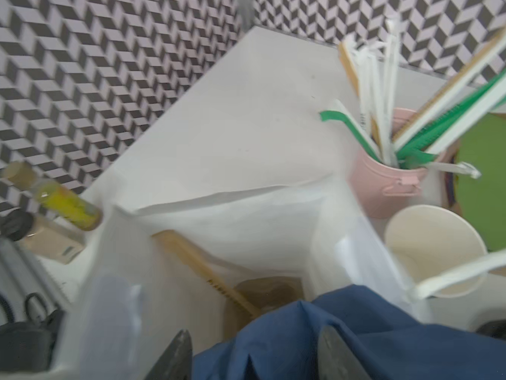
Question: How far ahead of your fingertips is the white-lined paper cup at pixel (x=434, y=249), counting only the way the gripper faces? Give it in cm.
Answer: Roughly 17.1 cm ahead of the tips.

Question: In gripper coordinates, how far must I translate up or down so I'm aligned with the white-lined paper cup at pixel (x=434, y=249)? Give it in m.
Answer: The TCP, moving up or down in the gripper's own frame to center on the white-lined paper cup at pixel (x=434, y=249), needs to go 0.089 m down.

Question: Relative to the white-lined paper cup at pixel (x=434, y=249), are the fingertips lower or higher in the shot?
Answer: The fingertips are lower in the shot.

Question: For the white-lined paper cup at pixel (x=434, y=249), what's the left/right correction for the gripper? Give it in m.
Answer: For the white-lined paper cup at pixel (x=434, y=249): 0.217 m to the right.

